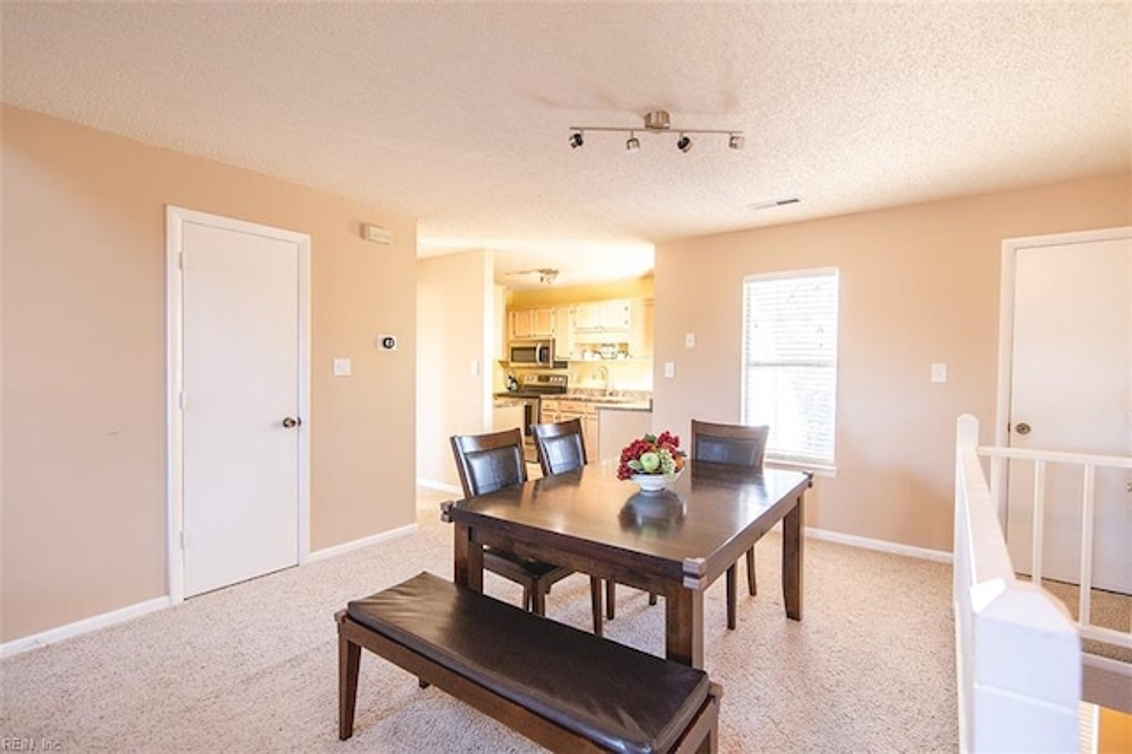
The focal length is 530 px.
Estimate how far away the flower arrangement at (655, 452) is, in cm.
221.3
